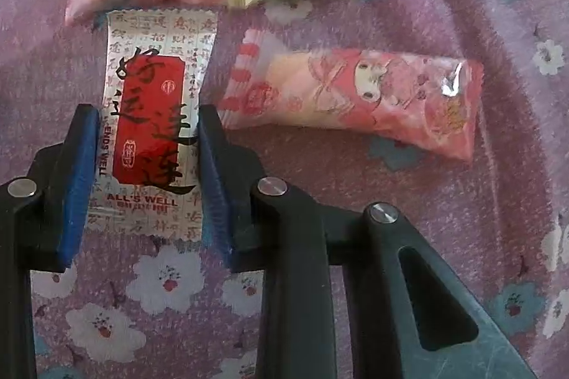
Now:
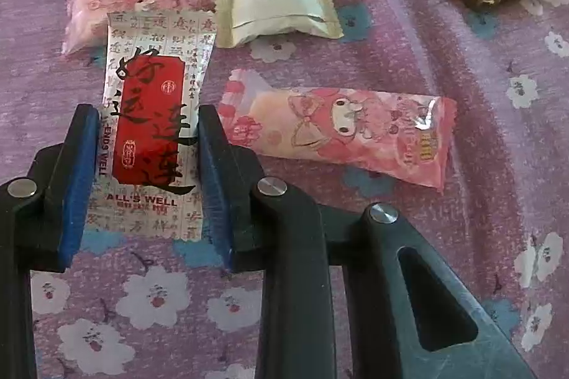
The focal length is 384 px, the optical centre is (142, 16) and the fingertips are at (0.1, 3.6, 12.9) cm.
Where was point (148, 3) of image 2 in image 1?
out of view
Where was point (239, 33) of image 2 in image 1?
out of view
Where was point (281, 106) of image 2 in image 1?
[299, 69]
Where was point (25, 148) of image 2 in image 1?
[28, 121]
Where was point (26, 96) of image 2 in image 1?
[29, 66]
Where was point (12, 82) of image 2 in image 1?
[15, 52]
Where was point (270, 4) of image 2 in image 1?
out of view
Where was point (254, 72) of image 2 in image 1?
[270, 33]
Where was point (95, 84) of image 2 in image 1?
[99, 51]
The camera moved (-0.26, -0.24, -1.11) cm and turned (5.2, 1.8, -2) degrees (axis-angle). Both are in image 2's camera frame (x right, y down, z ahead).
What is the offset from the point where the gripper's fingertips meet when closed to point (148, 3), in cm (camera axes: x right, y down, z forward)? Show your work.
Same point in image 1: out of view, so can't triangulate
Estimated depth: about 18.3 cm
Right of the camera = (x - centre x) * depth / focal length = (148 - 142) * 18.3 / 384 = 0.3 cm
Down from the camera = (y - centre y) * depth / focal length = (3 - 16) * 18.3 / 384 = -0.6 cm
Offset = (right, down, depth) - fingertips = (0.3, -0.6, 18.3) - (0.1, 3.6, 12.9) = (0.2, -4.2, 5.4) cm
Between the fingers? no
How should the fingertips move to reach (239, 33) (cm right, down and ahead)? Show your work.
Same point in image 1: out of view, so can't triangulate
Estimated depth: about 16.8 cm
Right of the camera = (x - centre x) * depth / focal length = (239 - 142) * 16.8 / 384 = 4.2 cm
Down from the camera = (y - centre y) * depth / focal length = (33 - 16) * 16.8 / 384 = 0.7 cm
Offset = (right, down, depth) - fingertips = (4.2, 0.7, 16.8) - (0.1, 3.6, 12.9) = (4.1, -2.9, 3.9) cm
Between the fingers? no
